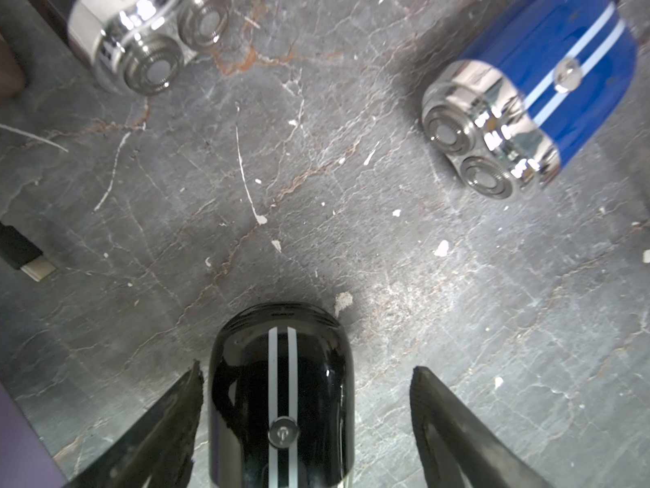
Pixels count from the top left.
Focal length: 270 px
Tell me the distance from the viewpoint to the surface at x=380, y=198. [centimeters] ~12.1 centimeters
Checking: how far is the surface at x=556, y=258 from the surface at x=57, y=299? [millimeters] ~223 millimeters
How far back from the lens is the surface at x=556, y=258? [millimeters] ~140 millimeters
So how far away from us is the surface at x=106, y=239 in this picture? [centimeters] ~10.4 centimeters
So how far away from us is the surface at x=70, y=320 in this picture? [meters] ~0.106 meters
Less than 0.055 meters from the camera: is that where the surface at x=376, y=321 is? No
